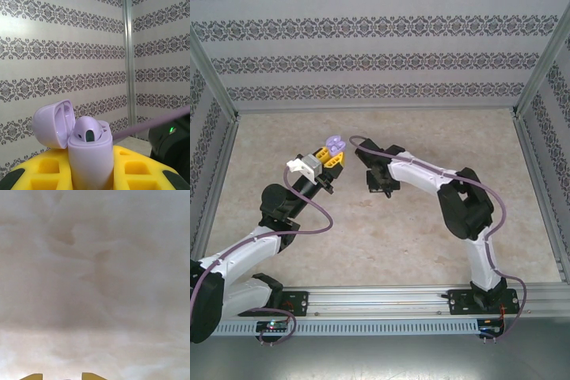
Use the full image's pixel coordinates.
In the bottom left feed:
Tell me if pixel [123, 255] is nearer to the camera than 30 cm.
yes
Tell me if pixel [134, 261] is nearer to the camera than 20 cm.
yes
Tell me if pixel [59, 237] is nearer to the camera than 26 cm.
yes
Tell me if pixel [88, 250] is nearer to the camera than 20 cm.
yes
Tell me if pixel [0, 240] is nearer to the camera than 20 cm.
yes
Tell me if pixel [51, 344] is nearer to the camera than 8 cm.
no
